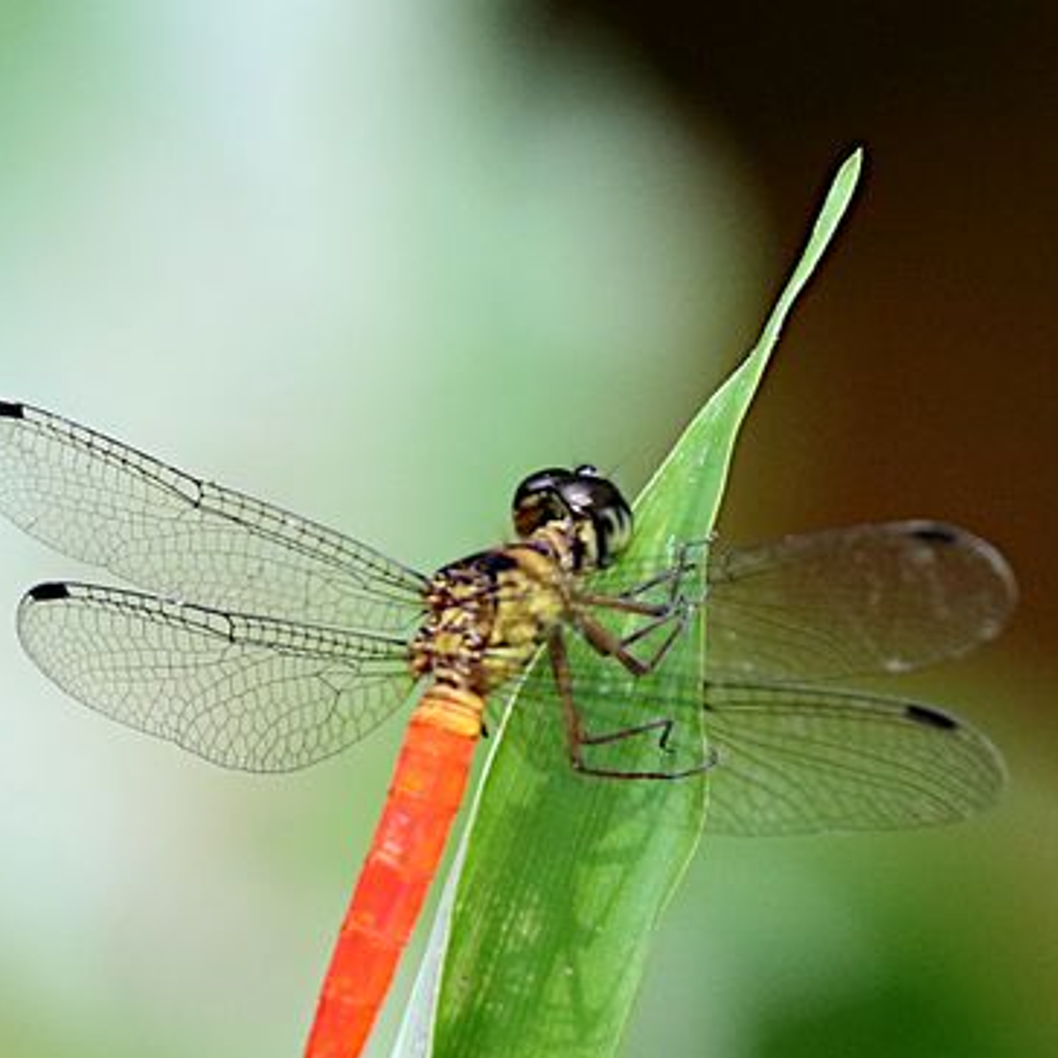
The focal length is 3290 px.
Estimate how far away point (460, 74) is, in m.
0.230
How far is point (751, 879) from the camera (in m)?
0.210
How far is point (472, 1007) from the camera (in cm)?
12.0
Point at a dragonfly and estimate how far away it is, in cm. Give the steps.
Location: (478, 635)
Edges: (24, 617), (992, 748)
Apparent span = √((992 - 24)² + (748 - 617)²) = 977 px
Real span ≈ 5.0 cm
Depth = focal length × real span / apparent span = 3290 × 5.0 / 977 = 16.8 cm
